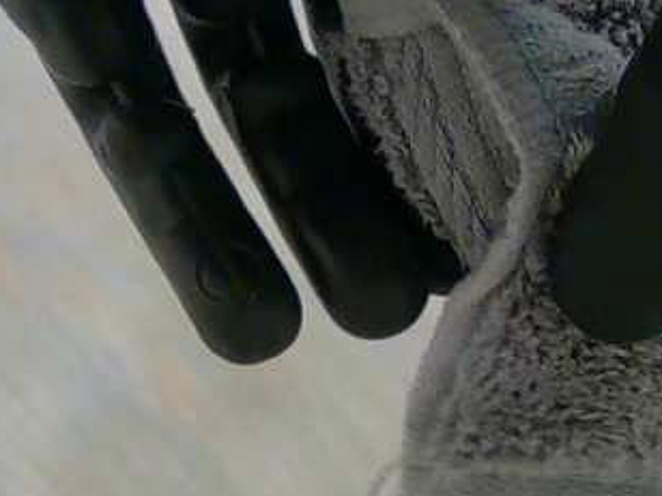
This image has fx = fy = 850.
**From where this photo was taken, how far away is point (50,346)? Give it in centimetres. Reply in plain English.**
Around 58.2 centimeters.

**Along the viewing direction, how far away is point (147,443)? Give it in centimetres. Reply in plain English.**
The camera is 56.3 centimeters from point (147,443).

**So how far away from us is point (69,428) in this picture? Give it in centimetres. Reply in plain English.**
Point (69,428) sits about 56.9 centimeters away.

**Quick one: depth of point (76,394)? Give it in centimetres. Reply in plain English.**
It's about 57.4 centimeters away.

**Point (123,297) — depth? Give it in centimetres. Reply in plain English.**
That's 58.6 centimeters.

